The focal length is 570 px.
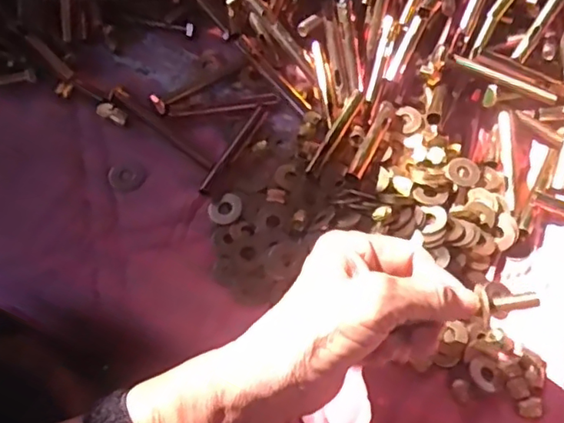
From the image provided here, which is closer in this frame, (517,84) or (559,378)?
(559,378)

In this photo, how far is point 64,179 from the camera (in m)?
0.43

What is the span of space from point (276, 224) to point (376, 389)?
0.430ft

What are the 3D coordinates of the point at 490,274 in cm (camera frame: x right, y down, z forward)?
(14.7, 4.4, 39.0)

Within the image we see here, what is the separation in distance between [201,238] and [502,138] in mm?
241

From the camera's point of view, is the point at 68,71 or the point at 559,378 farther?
the point at 68,71

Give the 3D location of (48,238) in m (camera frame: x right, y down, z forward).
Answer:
(-0.159, 0.019, 0.402)

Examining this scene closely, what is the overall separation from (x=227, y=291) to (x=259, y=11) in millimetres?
225

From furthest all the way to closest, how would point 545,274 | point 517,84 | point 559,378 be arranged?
point 517,84
point 545,274
point 559,378

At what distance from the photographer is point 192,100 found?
1.503 feet

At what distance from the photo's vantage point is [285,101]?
0.46 m

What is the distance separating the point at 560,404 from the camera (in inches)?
13.38

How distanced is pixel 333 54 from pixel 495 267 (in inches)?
8.08

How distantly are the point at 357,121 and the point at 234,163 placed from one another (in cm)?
10.1

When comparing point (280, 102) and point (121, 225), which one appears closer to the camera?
point (121, 225)

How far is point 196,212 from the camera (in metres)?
0.41

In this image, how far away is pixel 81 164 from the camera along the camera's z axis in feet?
1.42

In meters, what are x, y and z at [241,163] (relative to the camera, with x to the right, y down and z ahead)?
(-0.029, -0.035, 0.423)

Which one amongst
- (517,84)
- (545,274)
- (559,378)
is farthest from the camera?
(517,84)

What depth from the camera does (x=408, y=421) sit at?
34.0 cm

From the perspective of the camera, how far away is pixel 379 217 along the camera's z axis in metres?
0.39

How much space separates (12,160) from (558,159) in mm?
403

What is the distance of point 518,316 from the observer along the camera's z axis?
378 mm
